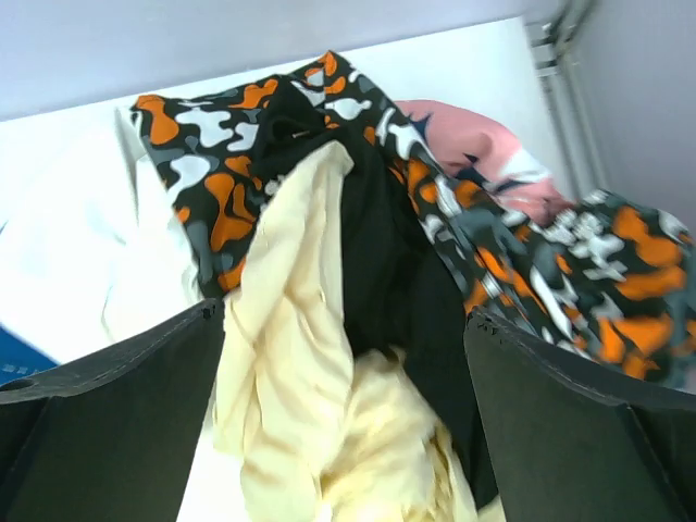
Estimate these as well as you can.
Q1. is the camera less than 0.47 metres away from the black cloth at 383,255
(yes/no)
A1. Yes

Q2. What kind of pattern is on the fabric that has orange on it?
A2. It has a camouflage-like pattern of irregular orange, white and grey blotches on a dark background.

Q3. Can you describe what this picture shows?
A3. Two dark gripper jaws reach toward a pile of crumpled fabrics, including pale yellow, black, pink, white and orange-patterned pieces, on a white surface.

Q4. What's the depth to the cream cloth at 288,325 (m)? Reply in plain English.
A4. It's about 0.304 metres away.

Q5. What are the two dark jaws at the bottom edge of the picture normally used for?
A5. They are normally used for gripping and picking up objects.

